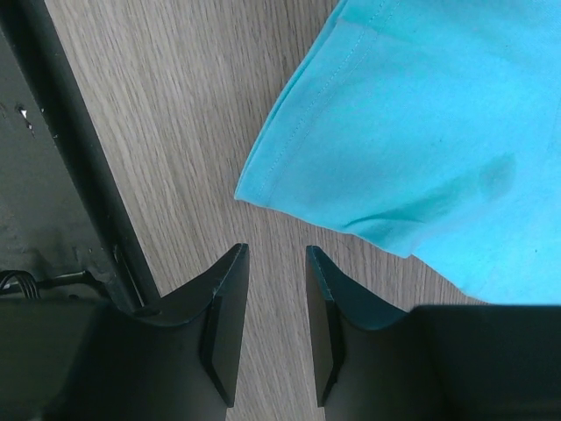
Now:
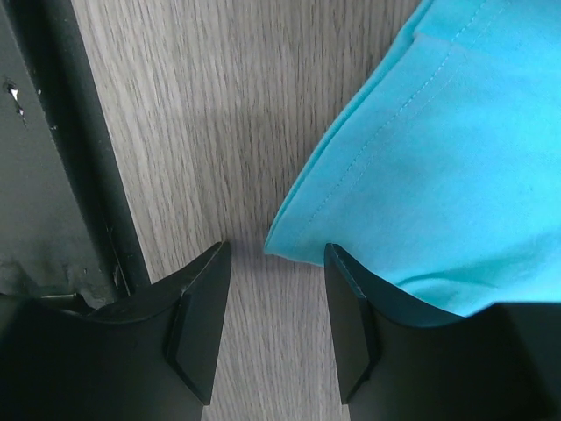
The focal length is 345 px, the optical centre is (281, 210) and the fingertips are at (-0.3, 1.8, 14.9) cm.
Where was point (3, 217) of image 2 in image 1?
[21, 211]
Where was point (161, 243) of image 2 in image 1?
[148, 220]
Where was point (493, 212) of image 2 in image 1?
[415, 161]
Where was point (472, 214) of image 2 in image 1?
[398, 163]
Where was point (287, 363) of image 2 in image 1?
[265, 314]
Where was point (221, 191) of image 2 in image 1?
[189, 174]
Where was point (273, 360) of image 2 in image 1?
[253, 313]
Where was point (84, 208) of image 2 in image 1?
[85, 198]
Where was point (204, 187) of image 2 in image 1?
[177, 171]
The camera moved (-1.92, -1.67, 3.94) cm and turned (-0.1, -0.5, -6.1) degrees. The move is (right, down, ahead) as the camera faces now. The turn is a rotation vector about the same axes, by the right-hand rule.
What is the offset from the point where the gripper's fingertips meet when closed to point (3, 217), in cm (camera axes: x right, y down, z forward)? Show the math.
Same point in image 1: (21, 211)
Lens distortion: small
Without the rotation = (21, 211) rotated by (0.1, 0.5, 6.1) degrees = (27, 183)
Shift in y = 183 - 217 = -34 px
Pixels from centre = 183 - 210 = -27 px
Depth = (focal length * move down - pixels from centre * move ahead) / shift = (345 * (-1.67) - (-27) * 3.94) / (-34) = (-576.15 - (-106.38)) / (-34) = -469.77 / (-34) = 13.8 cm
Right of the camera: about -11.3 cm
Down from the camera: about 0.3 cm
From the fingertips = (right, down, depth) - fingertips = (-11.3, 0.3, 13.8) - (-0.3, 1.8, 14.9) = (-11.0, -1.5, -1.1) cm
Between the fingers? no
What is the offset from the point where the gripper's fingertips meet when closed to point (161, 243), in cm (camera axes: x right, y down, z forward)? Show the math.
Same point in image 1: (148, 220)
Lens distortion: small
Without the rotation = (148, 220) rotated by (0.1, 0.5, 6.1) degrees = (151, 205)
Shift in y = 205 - 243 = -38 px
Pixels from centre = 205 - 210 = -5 px
Depth = (focal length * move down - pixels from centre * move ahead) / shift = (345 * (-1.67) - (-5) * 3.94) / (-38) = (-576.15 - (-19.7)) / (-38) = -556.45 / (-38) = 14.6 cm
Right of the camera = (x - centre x) * depth / focal length = (161 - 281) * 14.6 / 345 = -5.1 cm
Down from the camera = (y - centre y) * depth / focal length = (243 - 210) * 14.6 / 345 = 1.4 cm
From the fingertips = (right, down, depth) - fingertips = (-5.1, 1.4, 14.6) - (-0.3, 1.8, 14.9) = (-4.8, -0.4, -0.3) cm
Between the fingers? maybe
